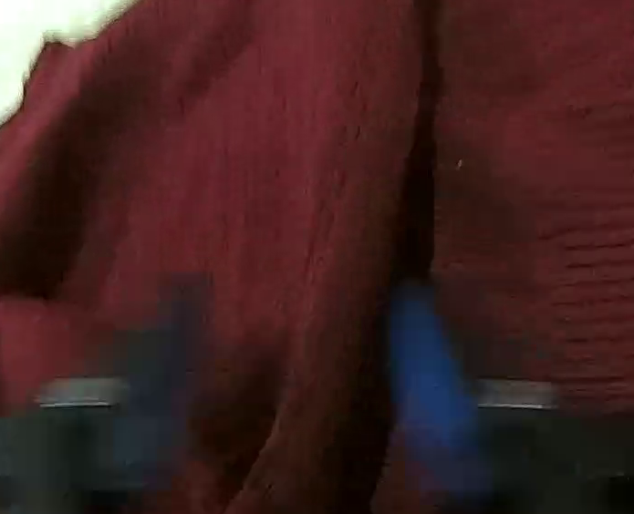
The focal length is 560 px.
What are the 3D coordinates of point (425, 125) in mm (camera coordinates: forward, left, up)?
(137, -28, 33)

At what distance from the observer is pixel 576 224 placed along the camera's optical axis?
0.113m

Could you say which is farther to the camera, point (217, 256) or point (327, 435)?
point (217, 256)

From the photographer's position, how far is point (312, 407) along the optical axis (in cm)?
11.6

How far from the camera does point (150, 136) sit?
0.185 metres

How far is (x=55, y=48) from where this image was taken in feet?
0.893

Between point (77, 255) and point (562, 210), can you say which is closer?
point (562, 210)

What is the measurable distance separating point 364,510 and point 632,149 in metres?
0.097

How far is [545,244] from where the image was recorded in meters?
0.117

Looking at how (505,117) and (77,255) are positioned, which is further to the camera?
(77,255)

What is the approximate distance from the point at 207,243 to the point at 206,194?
1.5 centimetres

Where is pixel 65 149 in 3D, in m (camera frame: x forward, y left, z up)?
(0.201, 0.099, 0.039)

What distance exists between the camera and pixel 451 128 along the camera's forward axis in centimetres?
13.6

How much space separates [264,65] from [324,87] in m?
0.029

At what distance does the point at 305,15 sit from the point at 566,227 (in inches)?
3.69

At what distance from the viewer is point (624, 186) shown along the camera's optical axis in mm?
106

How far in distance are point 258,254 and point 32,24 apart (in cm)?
31.0

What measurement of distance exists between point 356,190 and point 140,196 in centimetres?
9.3

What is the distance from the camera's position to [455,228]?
131 millimetres

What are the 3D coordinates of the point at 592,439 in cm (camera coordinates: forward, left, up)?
(7.1, -3.9, -2.8)

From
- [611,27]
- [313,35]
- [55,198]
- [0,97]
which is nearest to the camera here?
[611,27]

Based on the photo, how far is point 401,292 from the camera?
0.121m

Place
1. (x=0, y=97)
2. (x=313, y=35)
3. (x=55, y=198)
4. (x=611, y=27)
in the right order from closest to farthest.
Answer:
(x=611, y=27) → (x=313, y=35) → (x=55, y=198) → (x=0, y=97)
